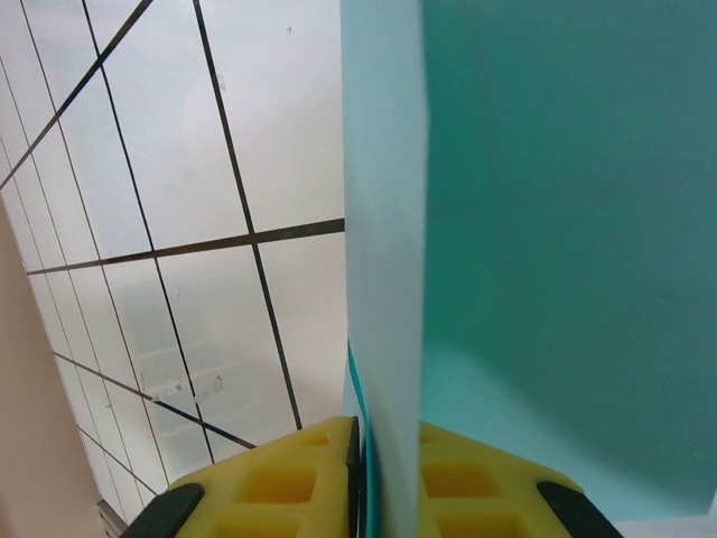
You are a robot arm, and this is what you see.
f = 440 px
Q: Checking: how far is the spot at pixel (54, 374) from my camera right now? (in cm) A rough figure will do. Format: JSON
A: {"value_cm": 57}
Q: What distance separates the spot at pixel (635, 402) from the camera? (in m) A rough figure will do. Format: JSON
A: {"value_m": 0.09}
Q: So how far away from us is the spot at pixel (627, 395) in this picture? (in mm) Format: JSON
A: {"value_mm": 88}
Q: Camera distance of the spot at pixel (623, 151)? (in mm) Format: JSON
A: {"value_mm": 78}
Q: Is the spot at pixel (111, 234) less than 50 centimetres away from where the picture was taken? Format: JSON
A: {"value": true}
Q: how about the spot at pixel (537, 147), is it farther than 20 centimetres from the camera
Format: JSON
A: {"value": false}
